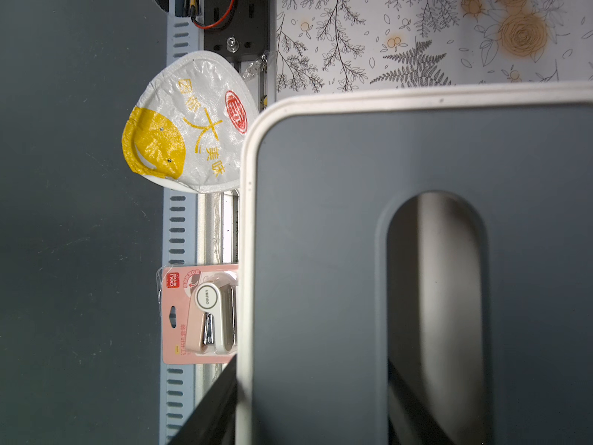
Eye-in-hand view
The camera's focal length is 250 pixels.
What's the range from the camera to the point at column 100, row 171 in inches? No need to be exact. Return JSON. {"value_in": 12}
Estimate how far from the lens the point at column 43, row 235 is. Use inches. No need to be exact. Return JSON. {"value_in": 12}
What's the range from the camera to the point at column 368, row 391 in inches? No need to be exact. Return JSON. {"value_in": 3}
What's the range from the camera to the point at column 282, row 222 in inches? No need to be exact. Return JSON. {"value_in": 3}
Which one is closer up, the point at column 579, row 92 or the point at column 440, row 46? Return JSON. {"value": "point at column 579, row 92"}
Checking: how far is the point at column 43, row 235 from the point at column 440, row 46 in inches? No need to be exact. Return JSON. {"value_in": 19}
